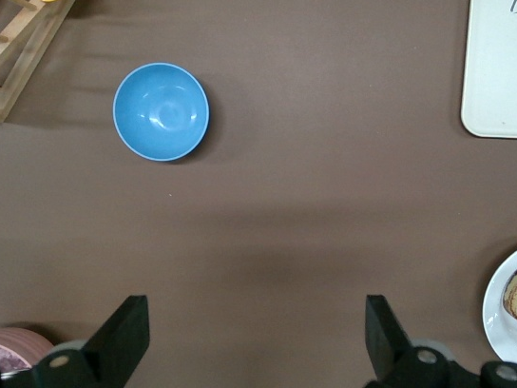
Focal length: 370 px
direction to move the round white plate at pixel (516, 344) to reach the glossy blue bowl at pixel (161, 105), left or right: left
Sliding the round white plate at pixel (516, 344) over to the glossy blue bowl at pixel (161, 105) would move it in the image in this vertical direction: up.
